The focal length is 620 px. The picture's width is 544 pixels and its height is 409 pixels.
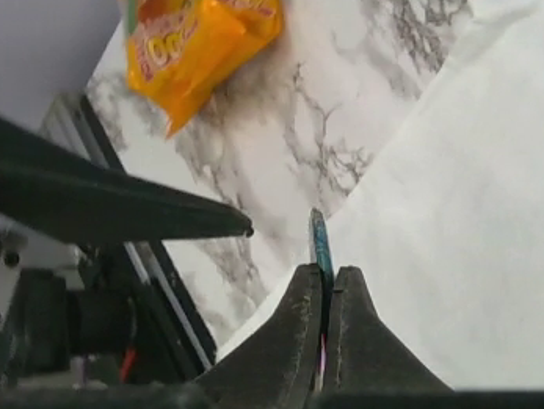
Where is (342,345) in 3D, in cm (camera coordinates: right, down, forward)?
(1.1, 2.1, 9.3)

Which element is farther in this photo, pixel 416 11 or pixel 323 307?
pixel 416 11

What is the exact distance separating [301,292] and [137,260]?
1.708 ft

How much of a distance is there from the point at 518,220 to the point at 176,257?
33.1 centimetres

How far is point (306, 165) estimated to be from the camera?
1.540 ft

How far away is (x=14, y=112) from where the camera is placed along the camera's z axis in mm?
752

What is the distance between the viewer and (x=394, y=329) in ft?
1.310

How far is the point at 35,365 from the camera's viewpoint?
0.518 meters

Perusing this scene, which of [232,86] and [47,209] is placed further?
[232,86]

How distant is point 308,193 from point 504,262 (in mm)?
166

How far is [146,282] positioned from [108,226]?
0.419m

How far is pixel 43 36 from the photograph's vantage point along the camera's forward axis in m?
0.690

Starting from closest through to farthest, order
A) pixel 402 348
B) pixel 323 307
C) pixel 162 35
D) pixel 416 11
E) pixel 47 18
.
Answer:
pixel 402 348 < pixel 323 307 < pixel 416 11 < pixel 162 35 < pixel 47 18

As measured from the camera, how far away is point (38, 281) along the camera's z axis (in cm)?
53.0

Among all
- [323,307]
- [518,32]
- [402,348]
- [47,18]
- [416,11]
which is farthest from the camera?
[47,18]

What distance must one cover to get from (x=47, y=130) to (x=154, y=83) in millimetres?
311

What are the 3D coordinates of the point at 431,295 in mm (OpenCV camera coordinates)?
(101, 58, 381)

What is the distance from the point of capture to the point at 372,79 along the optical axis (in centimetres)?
42.8

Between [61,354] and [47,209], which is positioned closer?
[47,209]

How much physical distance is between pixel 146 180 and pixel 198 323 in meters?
0.390

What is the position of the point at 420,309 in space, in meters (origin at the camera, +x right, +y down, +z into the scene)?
(0.095, 0.067, 0.386)

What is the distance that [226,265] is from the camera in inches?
20.83

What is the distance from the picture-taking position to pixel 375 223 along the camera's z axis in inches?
16.37
